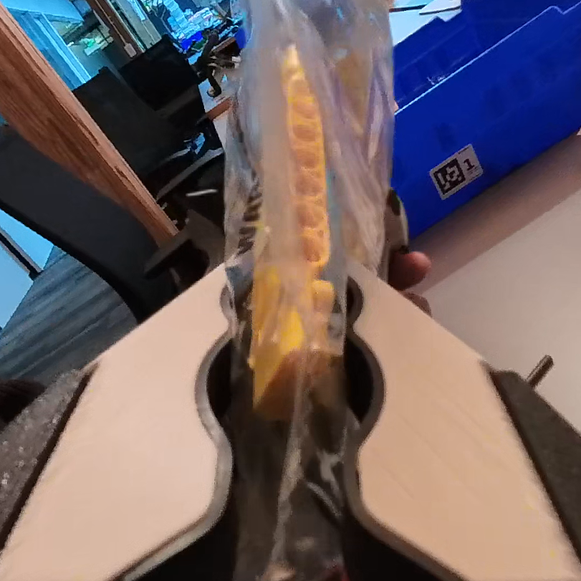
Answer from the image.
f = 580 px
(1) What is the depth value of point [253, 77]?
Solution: 110 millimetres
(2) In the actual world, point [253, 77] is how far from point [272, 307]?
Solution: 44 millimetres
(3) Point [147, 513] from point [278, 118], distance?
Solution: 71 millimetres
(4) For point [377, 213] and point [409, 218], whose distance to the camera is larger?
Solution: point [409, 218]
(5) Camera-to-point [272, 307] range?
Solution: 101 millimetres
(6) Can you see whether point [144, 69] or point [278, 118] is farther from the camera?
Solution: point [144, 69]
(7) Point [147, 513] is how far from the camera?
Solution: 71 millimetres
